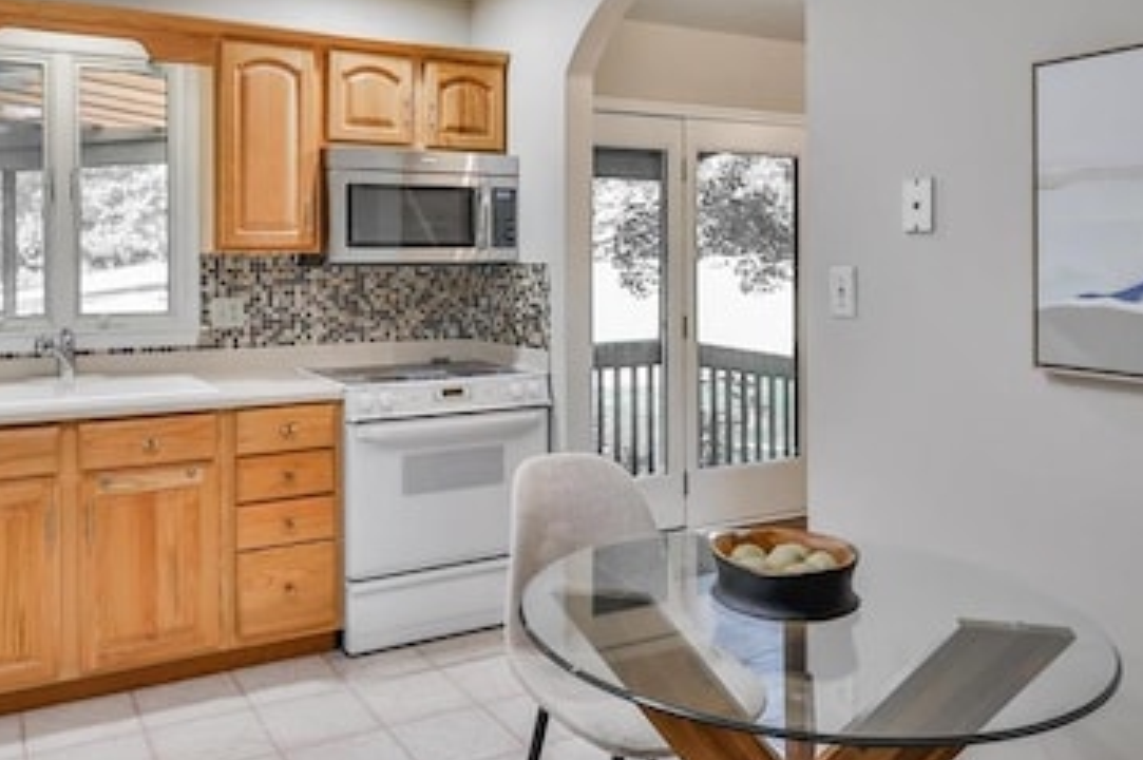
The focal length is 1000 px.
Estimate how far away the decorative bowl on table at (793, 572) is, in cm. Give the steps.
Edge pixels: (711, 558), (858, 561)
Actual span ~ 24.9 cm
Span in the image = sqrt((858 - 711)**2 + (561 - 558)**2) = 147 px
Depth = focal length * actual span / span in the image = 1000 * 24.9 / 147 = 169.4 cm
